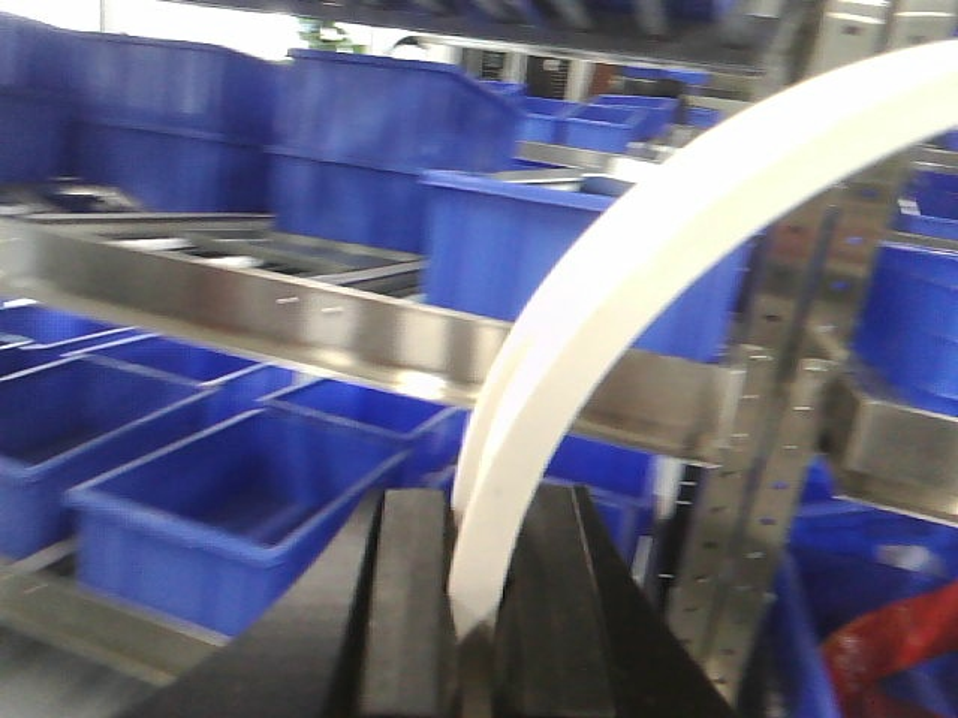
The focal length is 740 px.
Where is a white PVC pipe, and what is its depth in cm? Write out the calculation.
Position in the image: (599, 286)
Opposite edges: (455, 512), (890, 52)
Span in the image = sqrt((890 - 455)^2 + (512 - 52)^2) = 633 px
Real span ≈ 7.5 cm
Depth = focal length * real span / span in the image = 740 * 7.5 / 633 = 8.8 cm
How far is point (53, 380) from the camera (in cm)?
157.2
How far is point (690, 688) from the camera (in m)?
0.069
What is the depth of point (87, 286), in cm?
101.0
